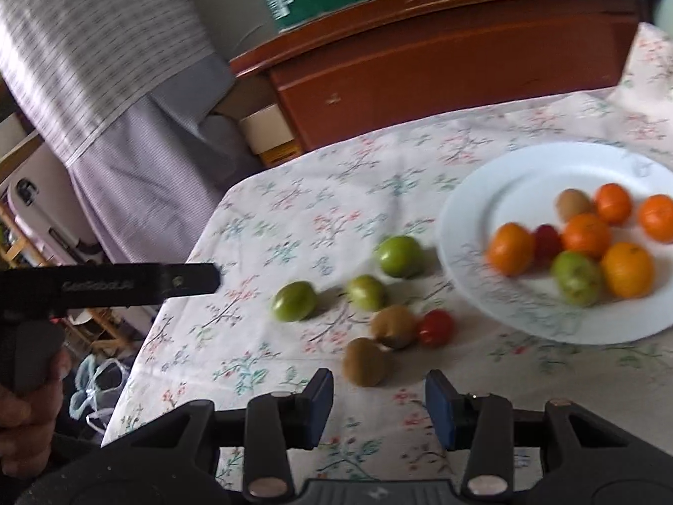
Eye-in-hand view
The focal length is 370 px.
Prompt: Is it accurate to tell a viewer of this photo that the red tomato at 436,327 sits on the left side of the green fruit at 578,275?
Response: Yes.

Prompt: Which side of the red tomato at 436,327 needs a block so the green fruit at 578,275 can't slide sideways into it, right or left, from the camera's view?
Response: Right.

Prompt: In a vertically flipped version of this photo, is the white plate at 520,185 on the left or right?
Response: Right.

